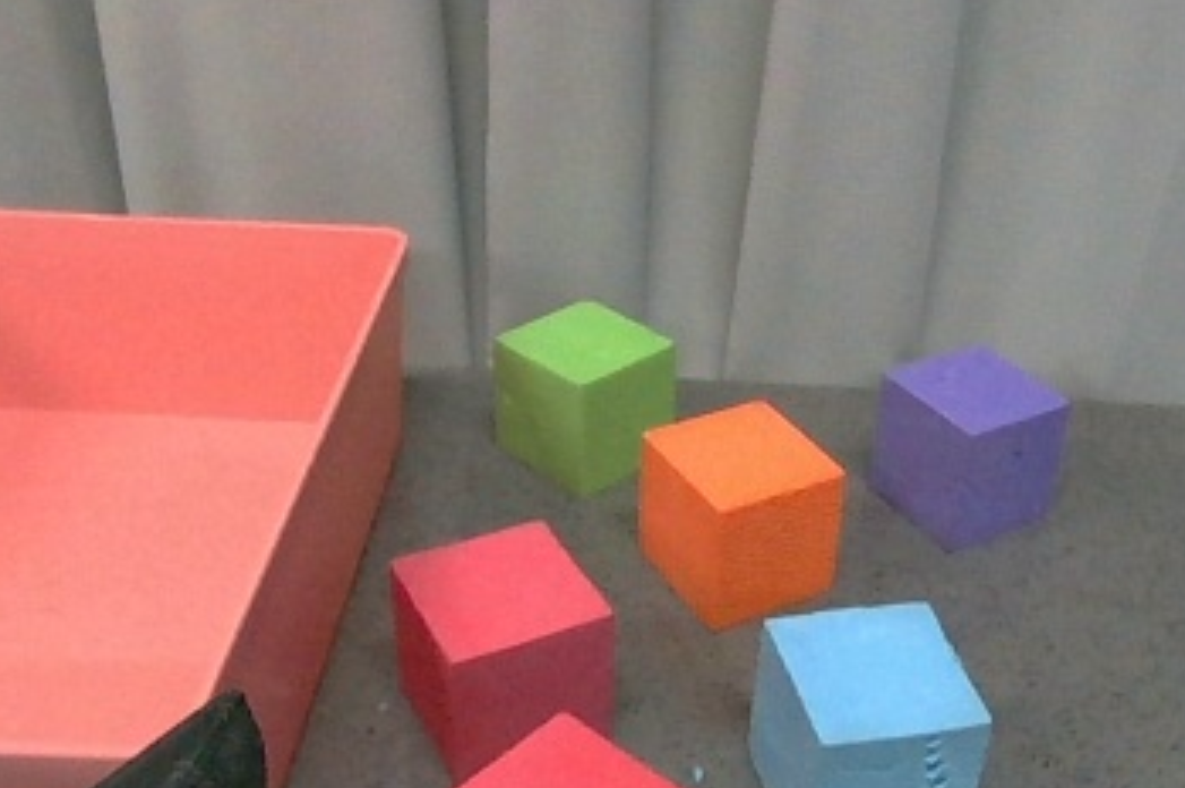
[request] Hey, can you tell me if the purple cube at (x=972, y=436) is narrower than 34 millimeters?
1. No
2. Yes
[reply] 1. No
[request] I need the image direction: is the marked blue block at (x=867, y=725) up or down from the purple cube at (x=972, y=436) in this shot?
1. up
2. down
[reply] 2. down
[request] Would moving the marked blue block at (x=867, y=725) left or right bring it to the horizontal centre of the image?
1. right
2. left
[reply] 2. left
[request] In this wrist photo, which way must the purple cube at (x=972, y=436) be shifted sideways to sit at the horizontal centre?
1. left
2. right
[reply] 1. left
